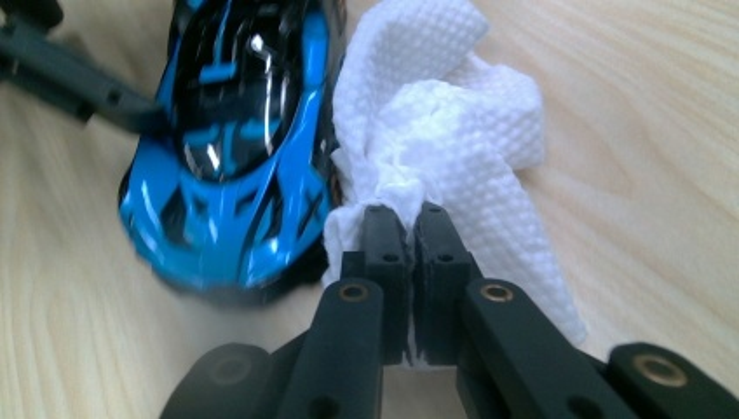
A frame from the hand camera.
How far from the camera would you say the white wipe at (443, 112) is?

9.9 cm

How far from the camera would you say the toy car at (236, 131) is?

11.6 cm

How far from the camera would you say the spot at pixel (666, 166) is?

11.3 cm

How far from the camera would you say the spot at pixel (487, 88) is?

11.3 cm

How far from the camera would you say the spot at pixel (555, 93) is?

13.1 cm

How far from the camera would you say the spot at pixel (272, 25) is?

12.5 cm

